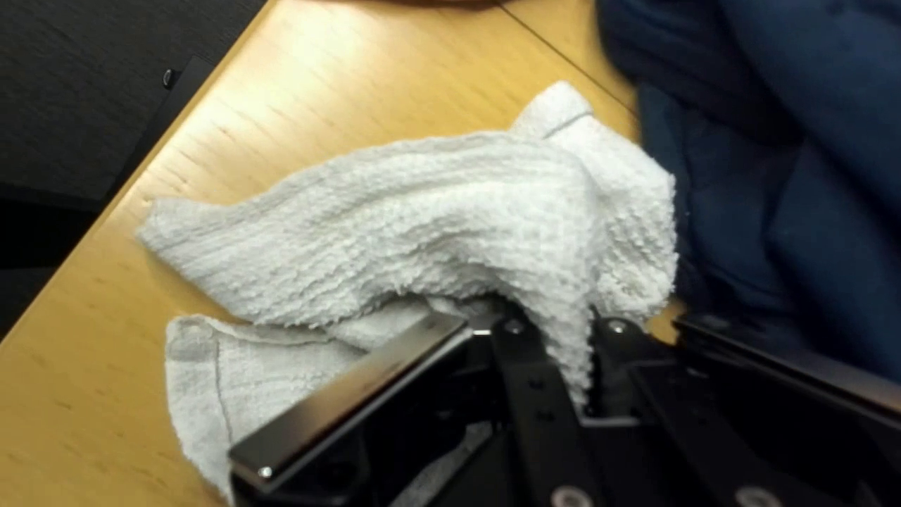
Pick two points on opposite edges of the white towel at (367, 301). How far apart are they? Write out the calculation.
Actual size ≈ 15.7 cm
Edge pixels: (166, 360), (672, 213)
Apparent size = √((672 − 166)² + (360 − 213)²) = 527 px
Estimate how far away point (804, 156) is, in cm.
13.5
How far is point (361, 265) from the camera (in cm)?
14.3
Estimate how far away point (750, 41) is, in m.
0.137
